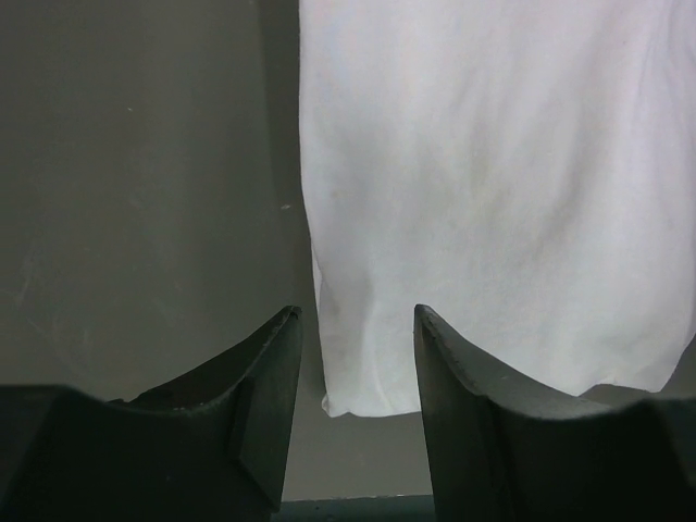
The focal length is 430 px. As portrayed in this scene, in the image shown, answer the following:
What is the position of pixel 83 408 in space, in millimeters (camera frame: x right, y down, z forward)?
(-25, 14, 39)

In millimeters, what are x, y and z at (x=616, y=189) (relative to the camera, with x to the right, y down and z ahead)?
(98, -27, 158)

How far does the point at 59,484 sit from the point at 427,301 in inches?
6.02

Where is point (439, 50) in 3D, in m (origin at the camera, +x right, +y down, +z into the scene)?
(0.031, -0.076, 0.153)

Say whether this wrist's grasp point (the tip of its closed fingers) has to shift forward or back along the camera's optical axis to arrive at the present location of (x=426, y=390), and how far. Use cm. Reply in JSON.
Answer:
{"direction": "back", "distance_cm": 2.8}

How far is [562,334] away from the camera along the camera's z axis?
0.17 m

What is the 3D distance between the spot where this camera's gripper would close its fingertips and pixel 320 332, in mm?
39

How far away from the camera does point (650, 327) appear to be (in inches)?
6.95

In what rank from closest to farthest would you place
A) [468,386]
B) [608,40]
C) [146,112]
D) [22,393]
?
[22,393]
[468,386]
[608,40]
[146,112]

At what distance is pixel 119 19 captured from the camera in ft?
0.54

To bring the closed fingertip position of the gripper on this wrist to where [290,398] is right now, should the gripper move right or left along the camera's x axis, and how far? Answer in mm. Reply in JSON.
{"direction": "left", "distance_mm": 20}

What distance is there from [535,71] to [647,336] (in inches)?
4.71

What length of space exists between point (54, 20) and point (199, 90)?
0.188 ft

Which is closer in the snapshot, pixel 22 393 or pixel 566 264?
pixel 22 393

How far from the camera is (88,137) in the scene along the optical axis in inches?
6.66

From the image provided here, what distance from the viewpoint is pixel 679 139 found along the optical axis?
0.16 metres

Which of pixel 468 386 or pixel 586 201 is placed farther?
pixel 586 201

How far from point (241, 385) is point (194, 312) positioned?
0.383ft

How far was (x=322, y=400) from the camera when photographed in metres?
0.20

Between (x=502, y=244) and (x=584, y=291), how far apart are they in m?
0.04

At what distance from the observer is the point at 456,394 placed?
85 millimetres

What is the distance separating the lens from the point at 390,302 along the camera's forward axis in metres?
0.18

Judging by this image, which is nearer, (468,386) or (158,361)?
(468,386)

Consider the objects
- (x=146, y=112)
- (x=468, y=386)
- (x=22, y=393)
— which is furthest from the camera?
(x=146, y=112)

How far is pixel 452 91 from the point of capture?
156 millimetres

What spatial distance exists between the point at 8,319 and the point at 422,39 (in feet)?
0.65

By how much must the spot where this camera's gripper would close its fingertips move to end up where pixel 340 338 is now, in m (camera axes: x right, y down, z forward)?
(-0.006, 0.014, 0.032)
